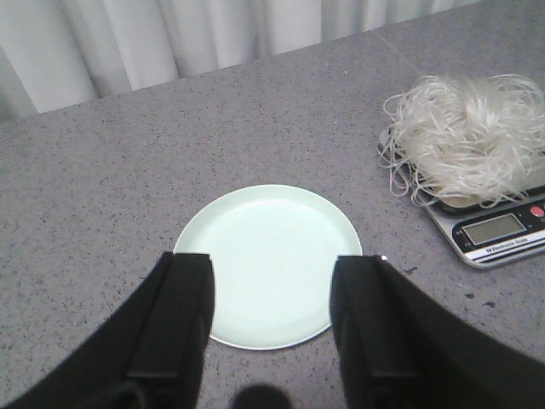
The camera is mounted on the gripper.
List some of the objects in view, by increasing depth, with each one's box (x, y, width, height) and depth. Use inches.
- white rice noodle bundle: [380, 75, 165, 132]; 15.4 in
- digital kitchen scale: [424, 170, 121, 98]; 15.6 in
- white round plate: [174, 185, 187, 164]; 16.6 in
- white curtain: [0, 0, 479, 122]; 23.2 in

